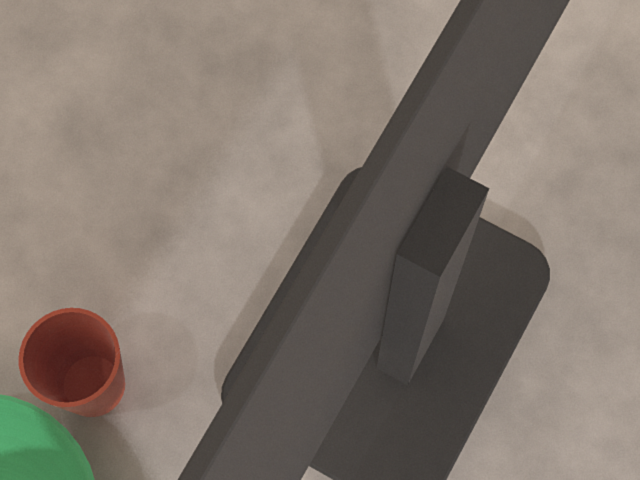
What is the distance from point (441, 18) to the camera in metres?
1.011

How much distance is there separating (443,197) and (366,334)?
0.359 feet

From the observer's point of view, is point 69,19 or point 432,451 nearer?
point 432,451

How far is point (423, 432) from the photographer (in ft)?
2.954

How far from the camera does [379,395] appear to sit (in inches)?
35.78

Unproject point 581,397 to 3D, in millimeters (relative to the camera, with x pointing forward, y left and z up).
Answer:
(918, -186, -112)

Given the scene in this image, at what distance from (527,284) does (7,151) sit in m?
0.401

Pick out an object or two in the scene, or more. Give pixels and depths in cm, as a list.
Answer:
- cup [73,362]: 92.0 cm

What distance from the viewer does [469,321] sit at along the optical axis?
3.035ft

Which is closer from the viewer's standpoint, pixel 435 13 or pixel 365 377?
pixel 365 377

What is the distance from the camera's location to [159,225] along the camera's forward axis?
3.146ft

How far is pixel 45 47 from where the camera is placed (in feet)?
3.296

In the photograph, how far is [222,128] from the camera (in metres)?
0.983

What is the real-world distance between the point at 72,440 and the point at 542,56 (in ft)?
1.504

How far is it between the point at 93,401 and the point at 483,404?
27.1cm

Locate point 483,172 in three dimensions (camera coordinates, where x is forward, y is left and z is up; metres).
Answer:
(0.971, -0.123, 0.051)

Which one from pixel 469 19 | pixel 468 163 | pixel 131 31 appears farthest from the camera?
pixel 131 31

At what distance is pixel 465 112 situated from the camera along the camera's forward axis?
643 mm
